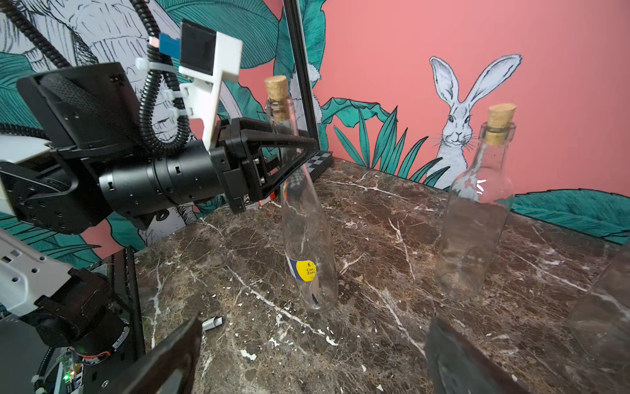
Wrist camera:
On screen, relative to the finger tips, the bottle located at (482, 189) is higher.
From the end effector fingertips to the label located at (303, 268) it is 21.7 centimeters.
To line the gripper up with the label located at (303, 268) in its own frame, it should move 1.5 centimeters to the left and 12.7 centimeters down.
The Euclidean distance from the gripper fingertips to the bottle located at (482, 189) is 26.2 centimeters.
